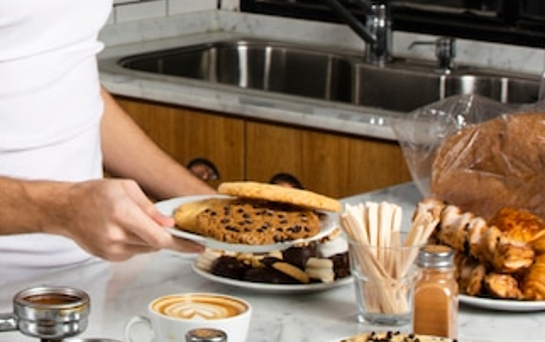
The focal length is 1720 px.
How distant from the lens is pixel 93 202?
2080 mm

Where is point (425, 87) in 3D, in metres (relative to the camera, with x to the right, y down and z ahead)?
(0.39, -0.21, 4.35)

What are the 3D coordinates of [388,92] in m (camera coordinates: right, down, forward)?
(0.30, -0.20, 4.43)

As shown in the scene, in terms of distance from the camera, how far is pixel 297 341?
7.21 feet

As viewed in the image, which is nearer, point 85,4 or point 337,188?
point 85,4

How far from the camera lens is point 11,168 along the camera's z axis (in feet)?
8.57

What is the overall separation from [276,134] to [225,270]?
5.06 ft

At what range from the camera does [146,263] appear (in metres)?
2.56

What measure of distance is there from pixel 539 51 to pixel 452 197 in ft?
4.99

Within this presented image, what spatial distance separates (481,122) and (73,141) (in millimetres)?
699

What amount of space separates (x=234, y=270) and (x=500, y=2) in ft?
7.01

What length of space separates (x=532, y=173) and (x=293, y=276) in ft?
1.78

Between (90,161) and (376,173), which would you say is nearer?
(90,161)

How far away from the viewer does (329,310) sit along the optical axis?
2.34m

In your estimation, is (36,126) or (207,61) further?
(207,61)

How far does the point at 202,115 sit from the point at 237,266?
1692 millimetres

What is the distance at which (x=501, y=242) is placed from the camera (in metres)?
2.38

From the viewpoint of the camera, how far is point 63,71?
2652mm

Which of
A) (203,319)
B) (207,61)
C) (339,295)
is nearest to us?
(203,319)

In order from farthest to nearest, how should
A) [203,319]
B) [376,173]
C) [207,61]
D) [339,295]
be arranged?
[207,61] > [376,173] > [339,295] > [203,319]

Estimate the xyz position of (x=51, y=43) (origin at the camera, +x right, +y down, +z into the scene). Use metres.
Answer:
(-0.34, -0.19, 2.63)

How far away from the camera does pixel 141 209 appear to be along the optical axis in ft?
6.80

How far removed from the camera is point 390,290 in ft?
7.23
